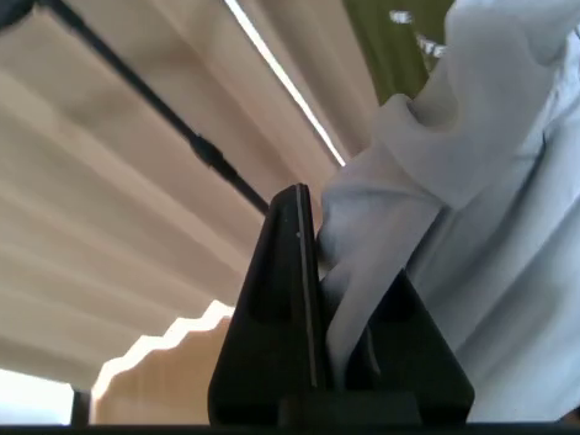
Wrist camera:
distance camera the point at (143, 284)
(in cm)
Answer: I'd say 120.8cm.
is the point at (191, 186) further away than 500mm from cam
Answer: Yes.
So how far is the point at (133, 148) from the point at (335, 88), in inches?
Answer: Approximately 17.4in.
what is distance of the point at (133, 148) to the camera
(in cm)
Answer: 83.0cm or so.
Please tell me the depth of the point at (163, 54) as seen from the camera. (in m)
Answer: 0.707m or so.
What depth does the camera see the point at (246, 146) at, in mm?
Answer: Looks like 907mm.
